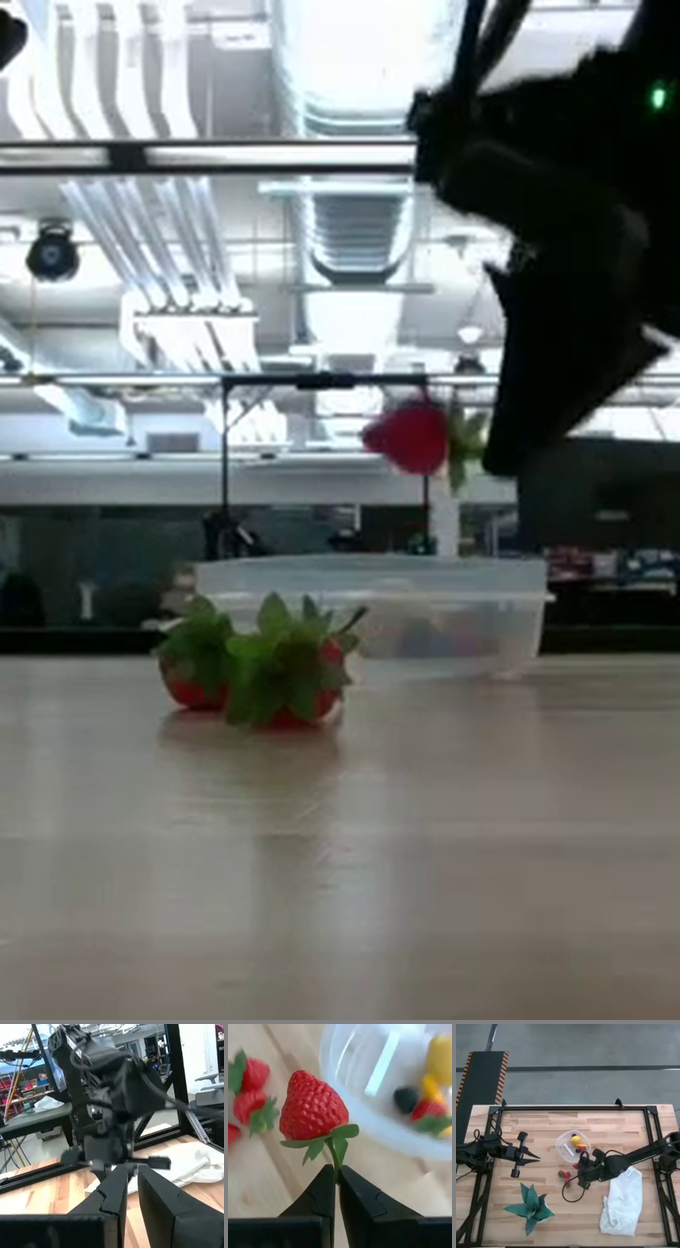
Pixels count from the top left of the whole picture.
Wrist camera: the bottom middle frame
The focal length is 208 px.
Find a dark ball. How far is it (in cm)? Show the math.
Pixel: (406, 1097)
Edges: (406, 1086), (406, 1114)
Span in the image = 1114 - 1086 = 28 px
Actual span ≈ 2.7 cm
Distance = focal length × actual span / span in the image = 208 × 2.7 / 28 = 20.1 cm
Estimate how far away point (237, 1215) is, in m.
0.172
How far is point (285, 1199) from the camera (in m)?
0.181
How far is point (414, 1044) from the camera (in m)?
0.233
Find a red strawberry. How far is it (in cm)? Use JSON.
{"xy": [312, 1110], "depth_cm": 10.8}
